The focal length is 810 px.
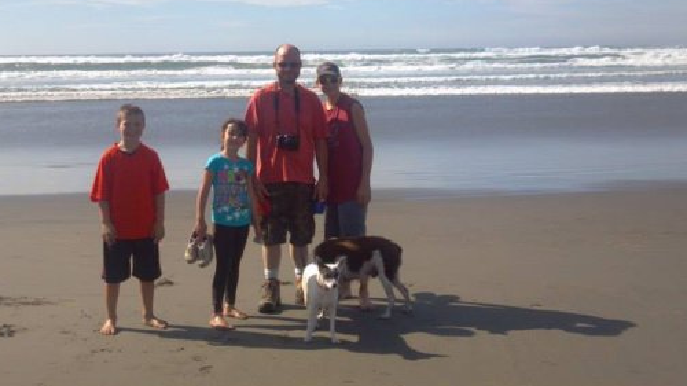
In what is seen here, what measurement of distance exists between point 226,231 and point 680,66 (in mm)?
34465

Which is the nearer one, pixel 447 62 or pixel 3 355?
pixel 3 355

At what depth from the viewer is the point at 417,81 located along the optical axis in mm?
29907

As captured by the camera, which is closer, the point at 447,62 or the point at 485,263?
the point at 485,263

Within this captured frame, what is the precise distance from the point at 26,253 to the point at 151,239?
243cm

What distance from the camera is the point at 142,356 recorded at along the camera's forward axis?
4586 millimetres

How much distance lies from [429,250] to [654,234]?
2.17 m

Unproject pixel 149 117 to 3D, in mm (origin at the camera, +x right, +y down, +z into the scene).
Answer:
(-4555, -1770, 18808)

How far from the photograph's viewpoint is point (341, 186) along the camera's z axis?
5.60 meters

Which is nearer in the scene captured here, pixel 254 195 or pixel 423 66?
pixel 254 195

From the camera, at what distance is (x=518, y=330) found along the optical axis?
503 centimetres

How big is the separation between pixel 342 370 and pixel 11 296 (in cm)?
272

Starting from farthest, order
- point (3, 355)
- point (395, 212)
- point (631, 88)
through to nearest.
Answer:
point (631, 88)
point (395, 212)
point (3, 355)

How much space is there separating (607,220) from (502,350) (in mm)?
3971

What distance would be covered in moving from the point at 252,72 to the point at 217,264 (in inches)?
1327

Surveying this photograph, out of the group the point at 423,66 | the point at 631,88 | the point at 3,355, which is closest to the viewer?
the point at 3,355

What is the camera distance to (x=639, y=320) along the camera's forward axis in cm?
513

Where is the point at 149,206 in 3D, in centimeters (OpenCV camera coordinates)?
(-122, 9, 504)

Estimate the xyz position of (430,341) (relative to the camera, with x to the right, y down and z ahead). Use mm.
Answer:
(517, 880, 4857)

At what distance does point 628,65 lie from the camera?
37.3 metres

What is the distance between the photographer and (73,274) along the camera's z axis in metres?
6.33

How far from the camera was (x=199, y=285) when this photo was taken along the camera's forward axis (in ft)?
20.1

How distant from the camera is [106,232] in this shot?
4.97 meters
